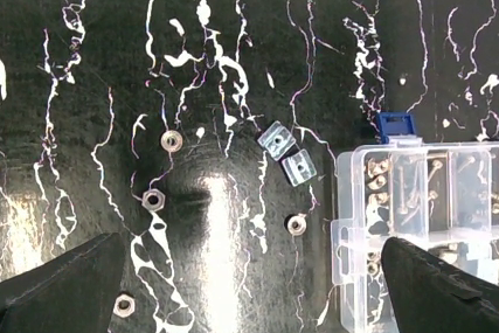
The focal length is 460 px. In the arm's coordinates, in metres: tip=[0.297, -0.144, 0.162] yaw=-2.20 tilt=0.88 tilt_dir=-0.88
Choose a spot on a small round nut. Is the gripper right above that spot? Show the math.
Small round nut: at (154, 199)
Where the gripper would land: (186, 213)
Gap right in the picture ≈ -0.021 m
Gap up in the picture ≈ 0.010 m
Picture right, in the arm's axes = (cos(yaw), sin(yaw)) = (cos(-2.20), sin(-2.20)) = (-0.589, -0.808)
Picture up, in the arm's axes = (-sin(yaw), cos(yaw)) = (0.808, -0.589)
Move = gap right × picture right + gap up × picture up = -0.021 × (-0.589, -0.808) + 0.010 × (0.808, -0.589) = (0.020, 0.011) m
Target = tip + move = (0.297, -0.144) + (0.020, 0.011) = (0.317, -0.133) m
Length of the move = √(0.020² + 0.011²) = 0.023 m
Lined up (within 0.02 m)? 0.023 ≥ 0.02, so no
